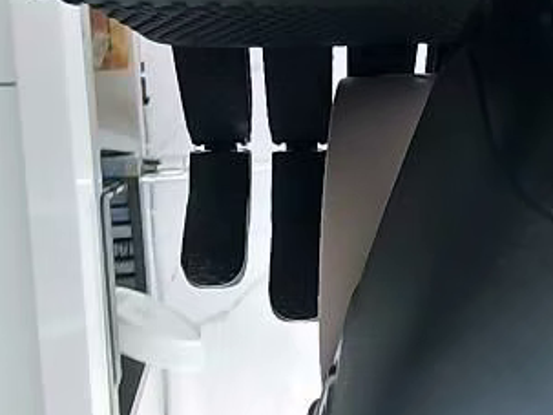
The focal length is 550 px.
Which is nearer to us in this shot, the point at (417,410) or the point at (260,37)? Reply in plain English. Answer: The point at (417,410) is closer.
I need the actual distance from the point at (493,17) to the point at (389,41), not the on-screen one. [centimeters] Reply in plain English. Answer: Best guess: 4.0 centimeters.
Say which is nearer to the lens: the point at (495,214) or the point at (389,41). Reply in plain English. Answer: Looks like the point at (495,214).
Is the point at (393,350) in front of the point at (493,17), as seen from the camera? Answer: no
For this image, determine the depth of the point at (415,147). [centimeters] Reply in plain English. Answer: 7.2 centimeters, roughly.
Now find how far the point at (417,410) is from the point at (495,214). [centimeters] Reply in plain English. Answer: ~3.1 centimeters
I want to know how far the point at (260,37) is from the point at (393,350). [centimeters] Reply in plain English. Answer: The distance is about 6.0 centimeters.
